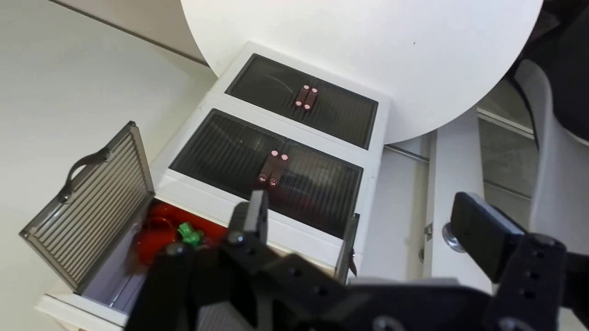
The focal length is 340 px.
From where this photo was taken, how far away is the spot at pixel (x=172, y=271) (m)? Its depth is about 0.099 m.
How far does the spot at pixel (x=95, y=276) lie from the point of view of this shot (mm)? About 535 mm from the camera.
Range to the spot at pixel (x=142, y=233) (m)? Around 0.640 m.
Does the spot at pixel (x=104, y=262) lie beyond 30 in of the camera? No.
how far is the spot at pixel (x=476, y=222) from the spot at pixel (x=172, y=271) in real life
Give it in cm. Close to 11.9 cm.
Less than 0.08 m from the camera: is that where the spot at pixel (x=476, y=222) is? No.
